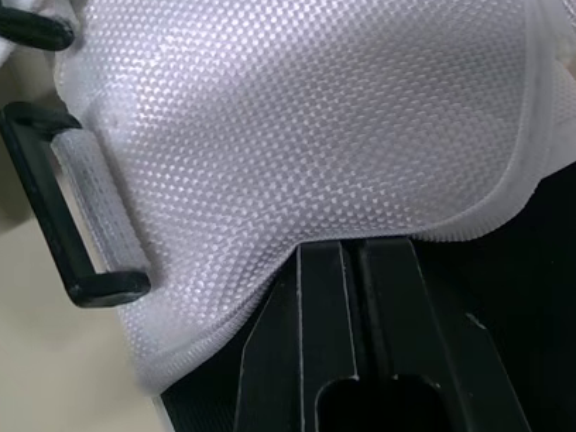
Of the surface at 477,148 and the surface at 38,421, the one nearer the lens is the surface at 477,148.
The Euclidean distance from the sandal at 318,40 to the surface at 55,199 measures 4.8 cm.
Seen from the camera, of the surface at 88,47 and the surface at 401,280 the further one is the surface at 88,47.
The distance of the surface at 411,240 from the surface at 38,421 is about 11.3 cm.
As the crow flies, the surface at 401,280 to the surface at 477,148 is 2.8 cm.
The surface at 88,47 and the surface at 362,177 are 5.4 cm apart.
